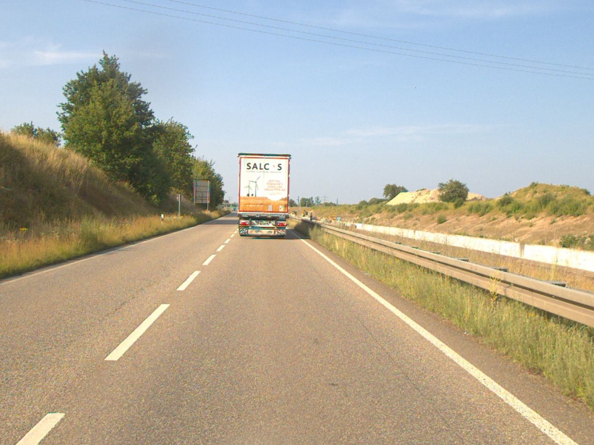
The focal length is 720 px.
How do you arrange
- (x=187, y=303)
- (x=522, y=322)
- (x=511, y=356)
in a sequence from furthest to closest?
(x=187, y=303)
(x=522, y=322)
(x=511, y=356)

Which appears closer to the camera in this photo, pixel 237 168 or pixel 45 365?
pixel 45 365

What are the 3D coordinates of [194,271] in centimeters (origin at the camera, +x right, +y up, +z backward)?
(-253, -114, -1775)

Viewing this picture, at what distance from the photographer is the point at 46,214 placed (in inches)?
1304

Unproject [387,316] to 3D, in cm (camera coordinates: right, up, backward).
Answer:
(135, -133, -1075)

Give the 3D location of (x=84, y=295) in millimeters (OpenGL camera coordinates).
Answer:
(-3775, -1235, -12723)

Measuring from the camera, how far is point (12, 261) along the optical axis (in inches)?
719

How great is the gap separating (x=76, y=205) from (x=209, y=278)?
25919 millimetres

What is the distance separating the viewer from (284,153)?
1377 inches

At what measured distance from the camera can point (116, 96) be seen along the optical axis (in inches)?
2536

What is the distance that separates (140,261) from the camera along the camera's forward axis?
68.6 feet

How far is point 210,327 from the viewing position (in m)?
9.50

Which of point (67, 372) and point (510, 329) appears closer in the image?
point (67, 372)

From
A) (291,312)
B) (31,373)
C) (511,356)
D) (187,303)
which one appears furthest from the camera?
(187,303)

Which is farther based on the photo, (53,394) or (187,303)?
(187,303)

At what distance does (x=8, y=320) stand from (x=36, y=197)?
89.8 ft

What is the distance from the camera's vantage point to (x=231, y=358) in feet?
24.5

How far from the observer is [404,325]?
981 centimetres

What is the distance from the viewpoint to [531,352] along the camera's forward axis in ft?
23.6

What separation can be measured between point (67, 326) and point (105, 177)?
5292cm

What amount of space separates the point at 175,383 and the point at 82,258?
54.8 ft

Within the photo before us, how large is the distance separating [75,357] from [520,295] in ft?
17.0

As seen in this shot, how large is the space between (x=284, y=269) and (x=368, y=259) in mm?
2251
